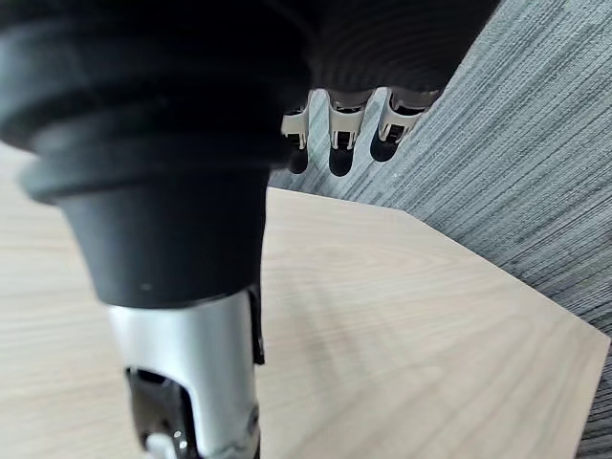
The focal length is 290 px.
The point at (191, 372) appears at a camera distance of 7 cm.
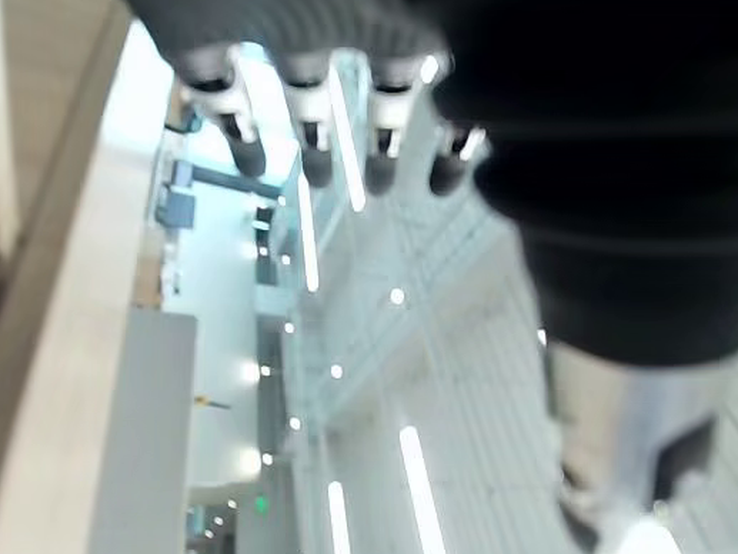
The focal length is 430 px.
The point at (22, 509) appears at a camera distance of 13 cm.
